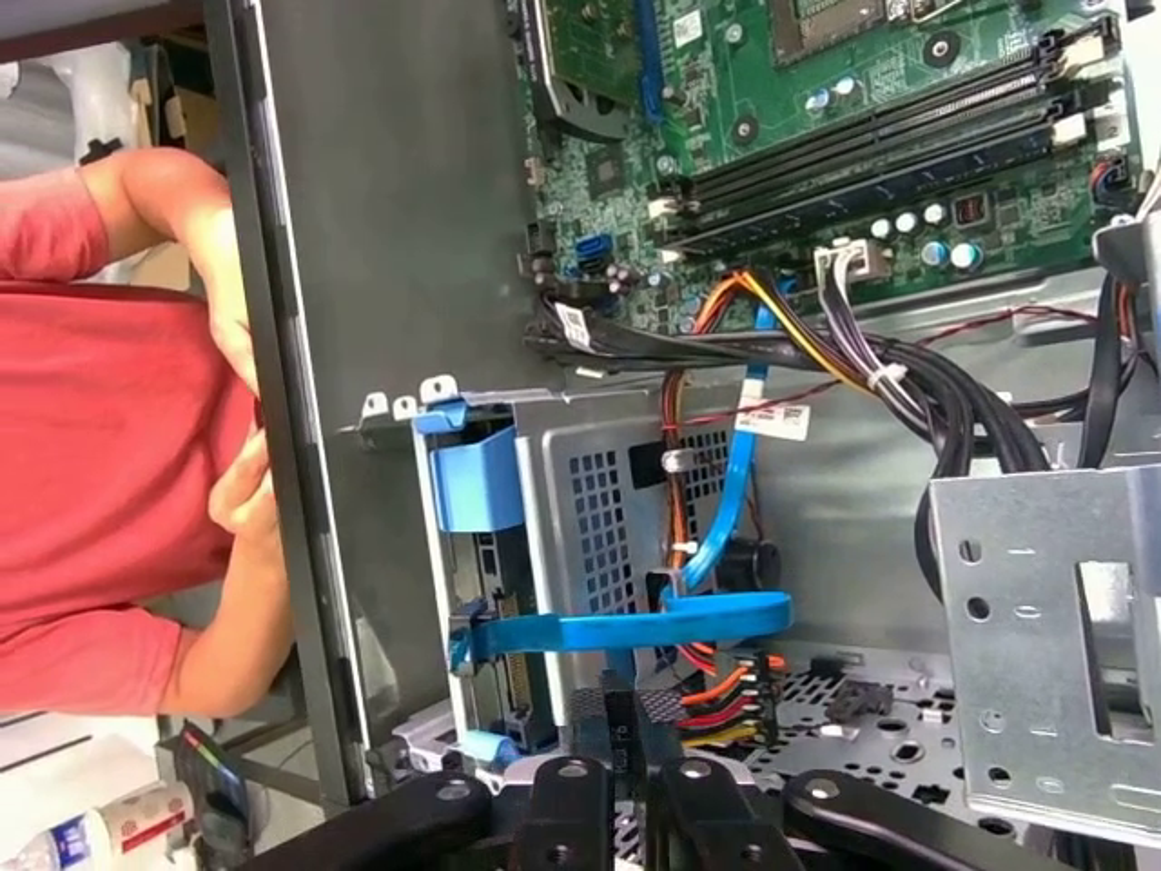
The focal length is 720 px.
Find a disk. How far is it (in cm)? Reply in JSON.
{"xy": [481, 487], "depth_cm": 21.1}
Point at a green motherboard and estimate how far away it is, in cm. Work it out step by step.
Pixel: (799, 93)
Opposite edges: (530, 166), (1138, 166)
Apparent size = 1138 - 530 = 608 px
Actual size ≈ 25.0 cm
Distance = focal length · actual size / apparent size = 720 · 25.0 / 608 = 29.6 cm
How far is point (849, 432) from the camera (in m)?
0.297
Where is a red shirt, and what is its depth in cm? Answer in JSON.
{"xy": [91, 456], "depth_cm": 68.4}
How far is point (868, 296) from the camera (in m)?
0.271
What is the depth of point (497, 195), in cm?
35.3
